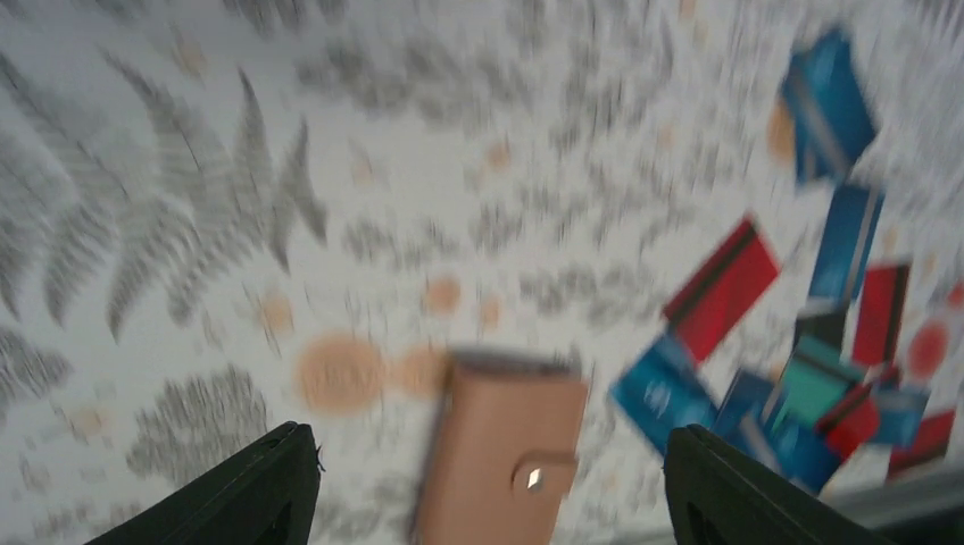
Q1. Which way does the blue card at pixel <834, 284> travel if it's shoved outward, away from the photo's middle, right or left?
A1. Right.

Q2. Would it be wrong to say the red card at pixel <734, 277> is in the right half of the picture?
A2. No.

Q3. If a marble started at the red card at pixel <734, 277> and rolled straight toward the right edge of the photo, would it cross the photo's centre line?
A3. No.

